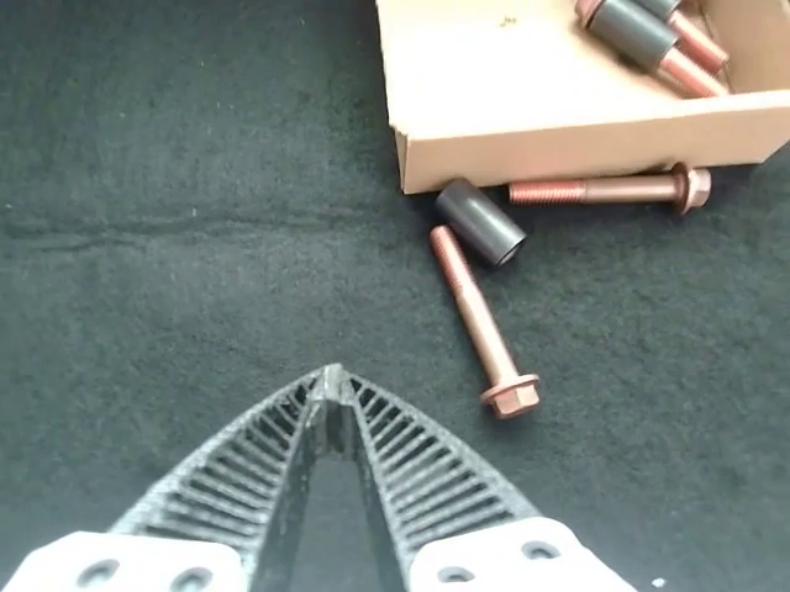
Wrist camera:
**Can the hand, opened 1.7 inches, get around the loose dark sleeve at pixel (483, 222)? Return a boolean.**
true

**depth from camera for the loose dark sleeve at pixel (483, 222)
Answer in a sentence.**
The loose dark sleeve at pixel (483, 222) lies at roughly 217 millimeters from the camera.

